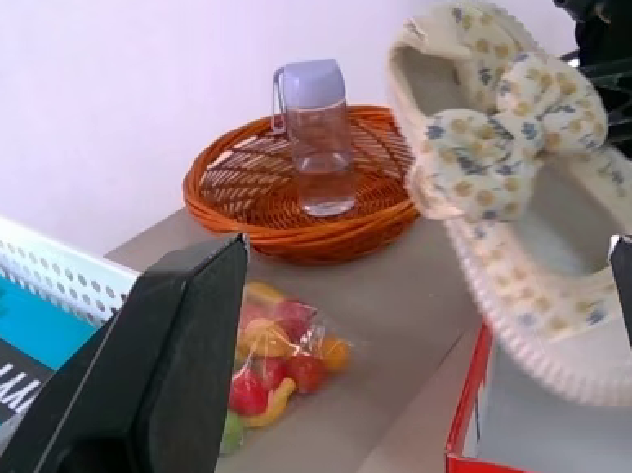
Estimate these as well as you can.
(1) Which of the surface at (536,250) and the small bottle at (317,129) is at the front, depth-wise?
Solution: The closer one is the surface at (536,250).
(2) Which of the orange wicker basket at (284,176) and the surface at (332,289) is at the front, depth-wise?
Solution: The closer one is the surface at (332,289).
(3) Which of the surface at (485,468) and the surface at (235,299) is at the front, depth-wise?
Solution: The closer one is the surface at (235,299).
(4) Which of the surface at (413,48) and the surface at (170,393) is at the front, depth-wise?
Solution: The closer one is the surface at (170,393).
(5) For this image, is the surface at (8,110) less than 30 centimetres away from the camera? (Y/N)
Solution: N
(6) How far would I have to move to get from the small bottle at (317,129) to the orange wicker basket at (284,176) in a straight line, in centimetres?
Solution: That's roughly 10.7 centimetres.
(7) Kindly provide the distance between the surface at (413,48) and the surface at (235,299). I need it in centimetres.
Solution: About 18.5 centimetres.
